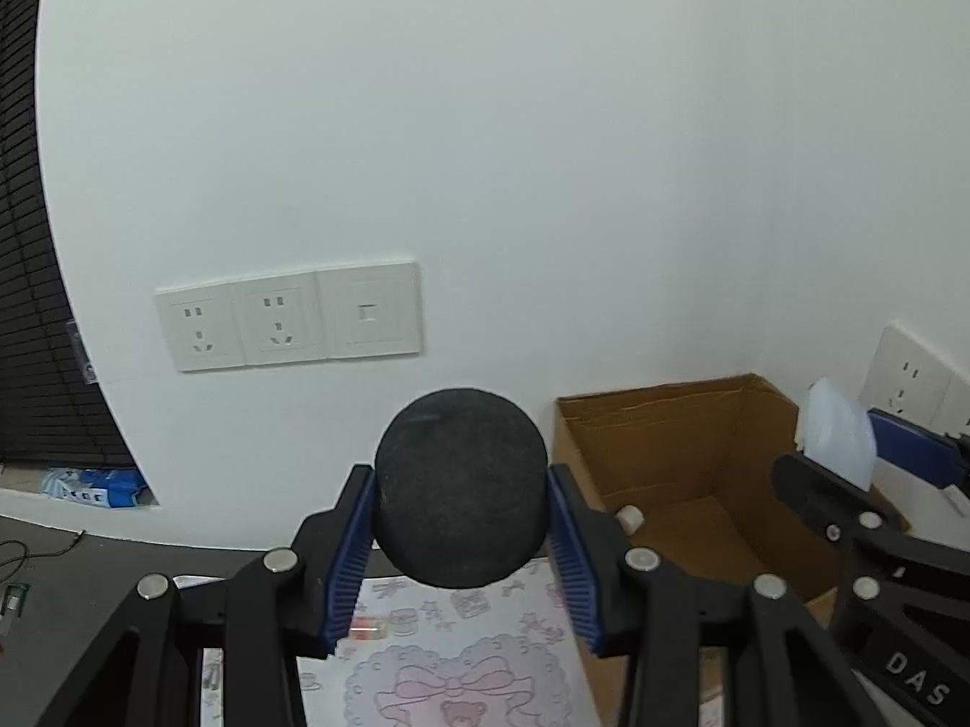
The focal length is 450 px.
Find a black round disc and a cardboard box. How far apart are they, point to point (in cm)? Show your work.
Black round disc: pixel (460, 516), depth ≈ 10.0 cm
Cardboard box: pixel (689, 454), depth ≈ 49.9 cm
Difference across the image ≈ 29.9 cm
Depth difference = 49.9 − 10.0 = 39.9 cm
Straight-line distance = √(difference across the image² + depth difference²) = √(29.9² + 39.9²) = 49.9 cm
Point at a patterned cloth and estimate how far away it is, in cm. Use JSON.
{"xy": [460, 715], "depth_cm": 33.3}
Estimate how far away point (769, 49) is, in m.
0.276
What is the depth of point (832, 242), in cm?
30.7
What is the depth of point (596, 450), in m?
0.472
